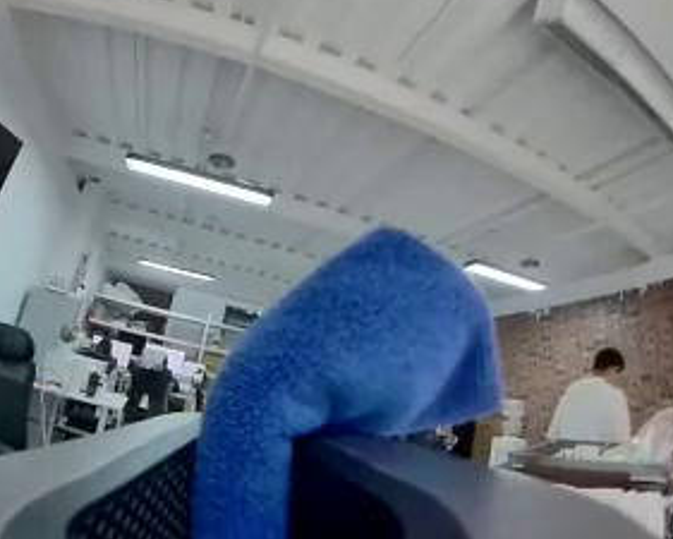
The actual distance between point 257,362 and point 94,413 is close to 3.1 m.
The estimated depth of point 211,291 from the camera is 4.3 m.
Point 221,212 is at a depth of 3.8 m.
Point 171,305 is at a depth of 4.1 m.
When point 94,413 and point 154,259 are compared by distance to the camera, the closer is point 94,413.
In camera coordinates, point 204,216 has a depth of 3.9 m.
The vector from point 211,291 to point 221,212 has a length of 1.1 m.
